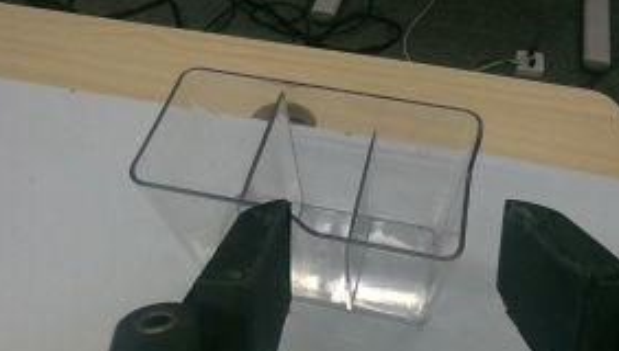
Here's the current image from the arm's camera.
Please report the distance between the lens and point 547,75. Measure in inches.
46.7 in

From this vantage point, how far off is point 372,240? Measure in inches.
10.6 in

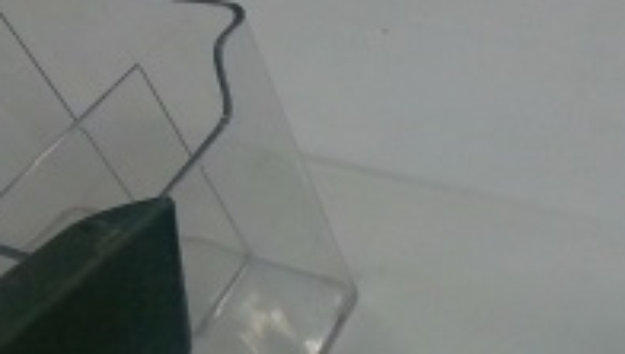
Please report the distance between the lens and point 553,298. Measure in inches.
7.5 in

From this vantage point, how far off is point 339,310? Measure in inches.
8.2 in

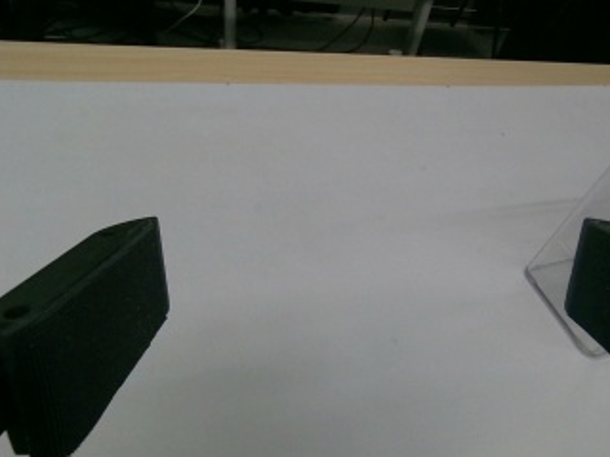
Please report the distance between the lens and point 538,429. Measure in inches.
6.7 in

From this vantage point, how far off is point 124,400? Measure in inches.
6.3 in

